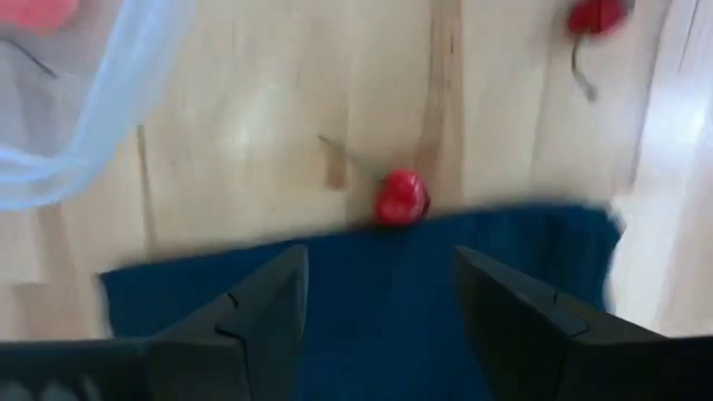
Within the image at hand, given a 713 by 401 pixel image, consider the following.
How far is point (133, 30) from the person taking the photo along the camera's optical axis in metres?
0.142

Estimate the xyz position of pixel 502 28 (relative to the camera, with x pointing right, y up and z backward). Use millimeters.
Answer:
(65, 75, -159)

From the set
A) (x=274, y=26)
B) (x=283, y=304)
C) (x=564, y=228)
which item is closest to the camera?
(x=283, y=304)

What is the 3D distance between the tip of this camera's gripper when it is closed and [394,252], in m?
0.061

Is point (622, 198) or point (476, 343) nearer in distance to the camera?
point (476, 343)

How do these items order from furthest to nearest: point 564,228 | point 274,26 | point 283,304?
point 564,228 → point 274,26 → point 283,304

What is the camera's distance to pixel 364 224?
170 millimetres

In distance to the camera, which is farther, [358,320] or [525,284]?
[358,320]

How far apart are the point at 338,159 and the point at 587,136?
12.1 cm

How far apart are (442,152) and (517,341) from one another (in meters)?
0.106

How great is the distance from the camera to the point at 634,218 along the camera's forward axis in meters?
0.187

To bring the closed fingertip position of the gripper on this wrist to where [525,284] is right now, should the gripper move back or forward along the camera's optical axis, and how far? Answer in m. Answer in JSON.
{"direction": "back", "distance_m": 0.029}

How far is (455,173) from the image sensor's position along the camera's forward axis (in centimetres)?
17.0

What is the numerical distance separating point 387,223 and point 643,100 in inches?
5.44

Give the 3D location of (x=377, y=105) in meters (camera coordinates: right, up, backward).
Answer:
(0.010, 0.041, -0.160)

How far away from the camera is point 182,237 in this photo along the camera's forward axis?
6.34 inches

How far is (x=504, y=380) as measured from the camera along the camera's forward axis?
0.080 m

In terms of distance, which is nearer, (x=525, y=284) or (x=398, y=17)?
(x=525, y=284)

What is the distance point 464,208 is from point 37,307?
19.8 centimetres

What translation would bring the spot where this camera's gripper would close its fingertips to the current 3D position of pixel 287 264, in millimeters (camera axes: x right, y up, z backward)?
(-27, 2, 20)

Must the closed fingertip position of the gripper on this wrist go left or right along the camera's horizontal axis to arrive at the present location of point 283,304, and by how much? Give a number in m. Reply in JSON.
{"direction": "left", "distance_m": 0.025}

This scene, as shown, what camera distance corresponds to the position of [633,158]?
7.07 inches

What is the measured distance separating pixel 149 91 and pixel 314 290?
0.110 meters

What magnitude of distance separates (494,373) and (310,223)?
4.04 inches

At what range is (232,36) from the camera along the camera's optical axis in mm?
147

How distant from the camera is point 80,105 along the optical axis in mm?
145

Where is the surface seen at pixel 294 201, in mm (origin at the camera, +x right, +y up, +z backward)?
(-27, -1, -164)
